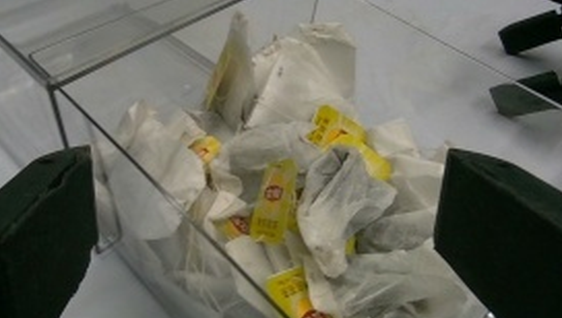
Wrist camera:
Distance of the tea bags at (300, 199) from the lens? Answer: 17.8 cm.
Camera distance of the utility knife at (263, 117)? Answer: Utility knife not found.
